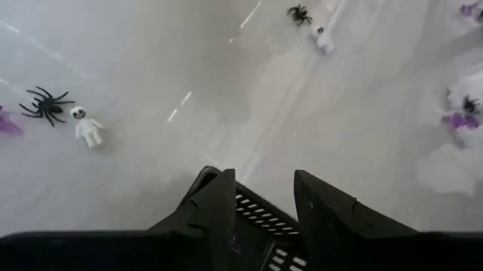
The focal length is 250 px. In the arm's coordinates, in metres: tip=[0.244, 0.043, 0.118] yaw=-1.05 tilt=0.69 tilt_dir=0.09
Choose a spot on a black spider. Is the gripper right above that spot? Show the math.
Black spider: pixel (45, 105)
Where the gripper would land: (211, 192)
Gap right in the image: about -0.136 m
Gap up in the image: about 0.066 m
Image right, in the arm's axes = (cos(yaw), sin(yaw)) = (cos(-1.05), sin(-1.05)) = (0.498, -0.867)
Image up, in the arm's axes = (-sin(yaw), cos(yaw)) = (0.867, 0.498)
Move = gap right * image right + gap up * image up = -0.136 * (0.498, -0.867) + 0.066 * (0.867, 0.498) = (-0.011, 0.151) m
Goal = tip + move = (0.244, 0.043) + (-0.011, 0.151) = (0.233, 0.194) m
Length of the move = sqrt((-0.011)^2 + 0.151^2) = 0.151 m
Lined up (within 0.02 m)? 0.151 >= 0.02, so no
